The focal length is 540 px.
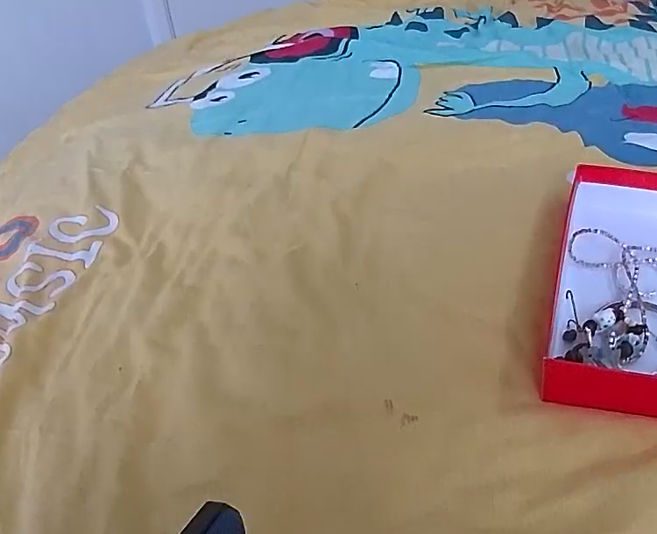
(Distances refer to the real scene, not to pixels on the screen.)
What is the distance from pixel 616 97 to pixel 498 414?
18.10 inches

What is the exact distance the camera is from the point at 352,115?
2.018ft

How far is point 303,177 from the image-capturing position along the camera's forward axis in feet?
1.714

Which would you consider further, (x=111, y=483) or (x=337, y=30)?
(x=337, y=30)

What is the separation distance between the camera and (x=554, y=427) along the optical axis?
25.7cm

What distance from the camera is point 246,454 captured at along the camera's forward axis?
29.3 cm

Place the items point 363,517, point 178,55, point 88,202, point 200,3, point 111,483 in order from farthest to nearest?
point 200,3, point 178,55, point 88,202, point 111,483, point 363,517

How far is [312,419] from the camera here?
0.302 metres

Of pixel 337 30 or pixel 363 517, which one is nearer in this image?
pixel 363 517

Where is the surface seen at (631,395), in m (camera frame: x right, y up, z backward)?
(0.155, -0.065, -0.242)

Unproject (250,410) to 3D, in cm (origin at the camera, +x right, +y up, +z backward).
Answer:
(-5.0, -8.4, -31.7)

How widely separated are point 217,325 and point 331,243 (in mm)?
111

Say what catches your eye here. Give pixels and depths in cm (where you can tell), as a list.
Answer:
- chain [625, 259]
- yellow bedspread [375, 324]: 35.0 cm

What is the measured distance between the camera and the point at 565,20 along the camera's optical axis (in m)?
0.829

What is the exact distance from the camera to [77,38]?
1.971m

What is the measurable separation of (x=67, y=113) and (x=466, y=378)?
105.4cm

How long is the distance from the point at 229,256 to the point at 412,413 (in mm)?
229

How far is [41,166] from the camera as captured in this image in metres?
0.782
